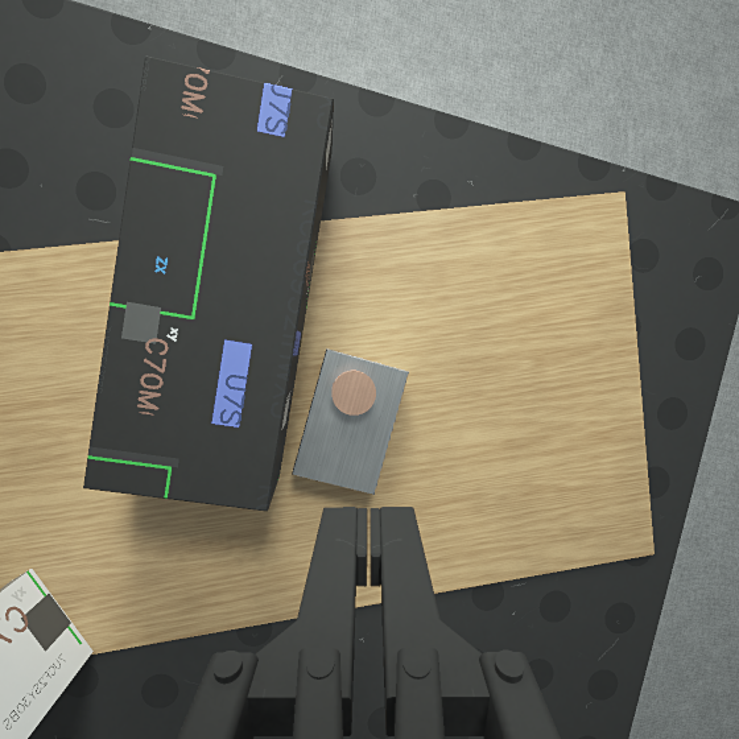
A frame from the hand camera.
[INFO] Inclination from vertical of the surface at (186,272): 90°
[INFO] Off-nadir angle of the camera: 7°
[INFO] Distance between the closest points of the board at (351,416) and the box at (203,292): 7 millimeters
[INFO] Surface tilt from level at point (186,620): 0°
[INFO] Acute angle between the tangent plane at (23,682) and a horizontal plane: 90°
